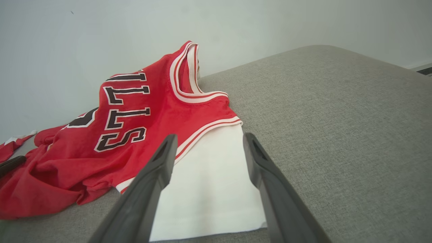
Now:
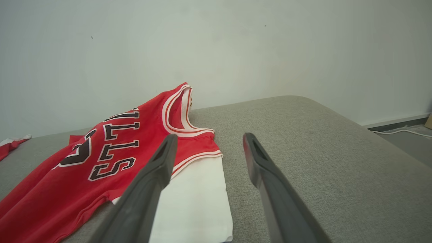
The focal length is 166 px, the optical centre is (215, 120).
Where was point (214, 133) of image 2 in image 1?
[228, 97]
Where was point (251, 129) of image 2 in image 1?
[270, 88]
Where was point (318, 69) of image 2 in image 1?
[339, 11]
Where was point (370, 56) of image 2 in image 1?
out of view
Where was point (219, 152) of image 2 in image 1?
[237, 118]
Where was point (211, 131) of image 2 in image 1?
[224, 94]
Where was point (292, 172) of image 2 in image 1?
[332, 131]
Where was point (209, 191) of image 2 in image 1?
[230, 166]
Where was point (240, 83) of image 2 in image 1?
[248, 40]
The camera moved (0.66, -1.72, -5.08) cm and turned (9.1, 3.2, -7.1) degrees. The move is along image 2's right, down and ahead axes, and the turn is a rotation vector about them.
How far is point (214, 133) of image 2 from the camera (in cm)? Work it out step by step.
Same point in image 1: (228, 97)
Lens distortion: small
Without the rotation = (228, 97) rotated by (-9.1, -3.2, 7.1) degrees = (220, 125)
Disparity in y = 125 - 133 = -8 px, too small to triangulate
Depth by eye: about 33.2 cm
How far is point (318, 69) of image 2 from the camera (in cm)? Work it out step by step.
Same point in image 1: (339, 11)
Lens distortion: too large to triangulate
Depth by eye: about 60.9 cm
